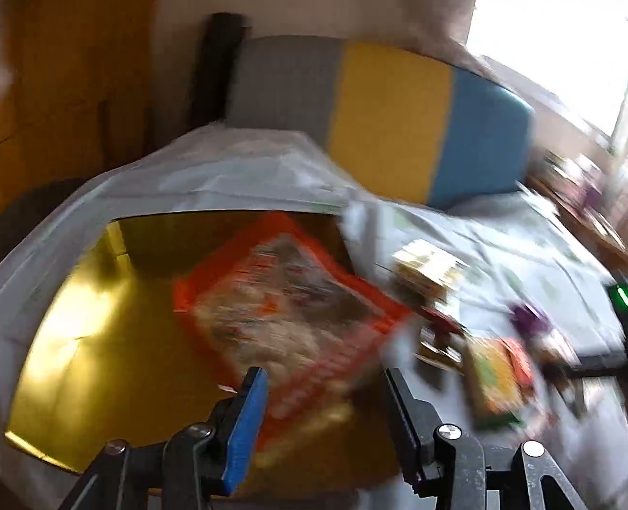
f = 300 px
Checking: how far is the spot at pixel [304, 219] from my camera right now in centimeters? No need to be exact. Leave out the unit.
33

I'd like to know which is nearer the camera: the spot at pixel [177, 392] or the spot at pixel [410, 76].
spot at pixel [177, 392]

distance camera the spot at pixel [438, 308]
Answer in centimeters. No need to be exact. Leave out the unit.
28

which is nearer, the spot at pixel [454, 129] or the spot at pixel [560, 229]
spot at pixel [560, 229]

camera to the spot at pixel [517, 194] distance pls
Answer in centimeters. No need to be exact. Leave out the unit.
92

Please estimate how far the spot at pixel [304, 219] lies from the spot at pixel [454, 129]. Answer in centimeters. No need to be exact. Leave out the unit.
85

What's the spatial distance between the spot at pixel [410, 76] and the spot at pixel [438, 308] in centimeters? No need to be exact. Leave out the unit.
90

